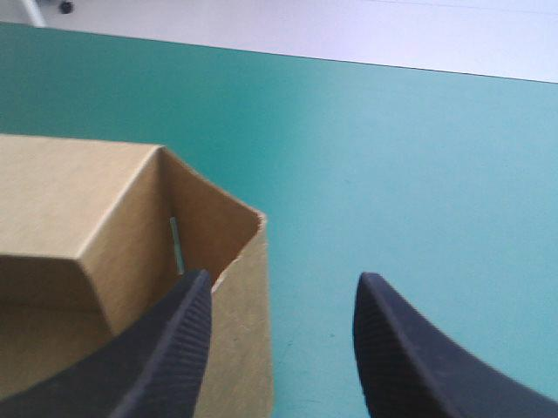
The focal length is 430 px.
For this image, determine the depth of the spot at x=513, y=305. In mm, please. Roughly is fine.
380
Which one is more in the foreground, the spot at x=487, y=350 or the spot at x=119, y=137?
spot at x=487, y=350
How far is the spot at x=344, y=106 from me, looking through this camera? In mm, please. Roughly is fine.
544
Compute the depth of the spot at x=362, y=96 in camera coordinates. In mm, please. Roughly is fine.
554
